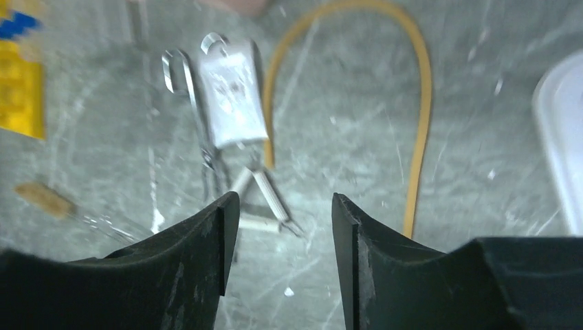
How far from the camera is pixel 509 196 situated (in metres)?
0.230

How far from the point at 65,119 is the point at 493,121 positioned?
0.477 meters

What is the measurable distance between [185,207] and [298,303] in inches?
6.38

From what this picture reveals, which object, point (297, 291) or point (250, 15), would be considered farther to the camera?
point (297, 291)

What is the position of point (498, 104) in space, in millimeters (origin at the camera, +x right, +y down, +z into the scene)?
(153, -45, 224)

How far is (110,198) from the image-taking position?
1.232 feet

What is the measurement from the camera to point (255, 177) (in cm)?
29.6

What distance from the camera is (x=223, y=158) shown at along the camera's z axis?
31.1cm

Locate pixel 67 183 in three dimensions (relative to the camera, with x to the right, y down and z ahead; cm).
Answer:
(-31.1, 2.7, 40.0)

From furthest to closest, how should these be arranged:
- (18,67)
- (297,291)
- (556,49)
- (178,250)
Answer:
1. (18,67)
2. (297,291)
3. (556,49)
4. (178,250)

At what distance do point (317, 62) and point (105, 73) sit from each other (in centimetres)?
25.9

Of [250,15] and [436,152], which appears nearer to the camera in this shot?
[436,152]

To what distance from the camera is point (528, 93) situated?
0.713 ft

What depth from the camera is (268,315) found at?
322mm

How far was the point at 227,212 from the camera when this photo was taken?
0.123m

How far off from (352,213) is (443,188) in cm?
16.8

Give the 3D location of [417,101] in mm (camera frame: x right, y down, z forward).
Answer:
(98, -51, 242)

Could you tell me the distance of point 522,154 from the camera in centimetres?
22.4

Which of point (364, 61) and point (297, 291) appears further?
point (297, 291)

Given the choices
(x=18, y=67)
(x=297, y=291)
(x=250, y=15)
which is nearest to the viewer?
(x=250, y=15)

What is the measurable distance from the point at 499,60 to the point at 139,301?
0.265m

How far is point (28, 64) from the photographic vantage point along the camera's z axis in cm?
37.1

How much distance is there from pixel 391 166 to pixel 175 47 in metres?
0.249
